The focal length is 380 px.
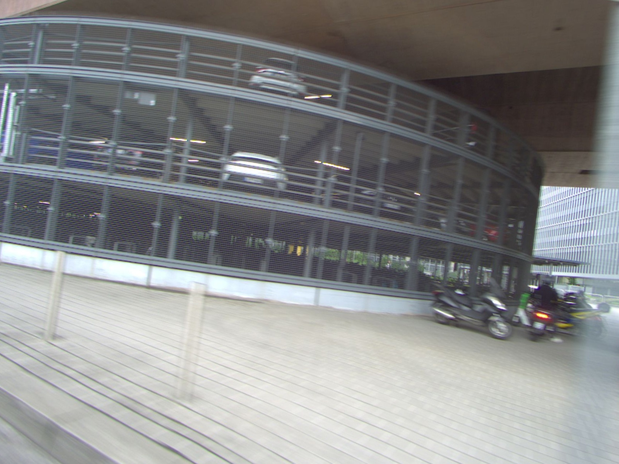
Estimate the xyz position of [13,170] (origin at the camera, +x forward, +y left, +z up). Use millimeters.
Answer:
(10187, 7844, 1571)

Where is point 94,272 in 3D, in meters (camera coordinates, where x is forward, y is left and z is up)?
(9.57, 5.40, -0.97)

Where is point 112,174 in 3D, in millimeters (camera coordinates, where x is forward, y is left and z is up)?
(9809, 5035, 1417)

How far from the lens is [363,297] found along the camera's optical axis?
1042 centimetres

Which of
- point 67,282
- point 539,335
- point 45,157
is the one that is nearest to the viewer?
point 67,282

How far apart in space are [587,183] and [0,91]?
28.4 metres

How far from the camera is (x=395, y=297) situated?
10777 mm

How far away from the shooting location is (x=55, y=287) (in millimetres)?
7431

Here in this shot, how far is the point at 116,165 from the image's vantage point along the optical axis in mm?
9895

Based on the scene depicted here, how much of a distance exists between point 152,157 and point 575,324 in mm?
12969

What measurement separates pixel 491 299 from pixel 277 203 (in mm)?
5666

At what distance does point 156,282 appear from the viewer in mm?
9480

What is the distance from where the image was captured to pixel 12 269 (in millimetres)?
9124

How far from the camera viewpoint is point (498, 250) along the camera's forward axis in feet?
43.1

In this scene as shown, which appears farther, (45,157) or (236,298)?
(45,157)

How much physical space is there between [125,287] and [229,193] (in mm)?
3295

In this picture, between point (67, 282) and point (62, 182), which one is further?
point (62, 182)

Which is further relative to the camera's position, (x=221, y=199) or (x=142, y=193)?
(x=142, y=193)

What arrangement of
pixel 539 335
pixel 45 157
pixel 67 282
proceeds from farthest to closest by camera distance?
pixel 45 157 → pixel 539 335 → pixel 67 282

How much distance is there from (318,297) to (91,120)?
10.9 meters

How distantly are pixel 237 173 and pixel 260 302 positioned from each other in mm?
3259

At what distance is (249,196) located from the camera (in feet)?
32.8

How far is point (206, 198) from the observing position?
31.6 feet
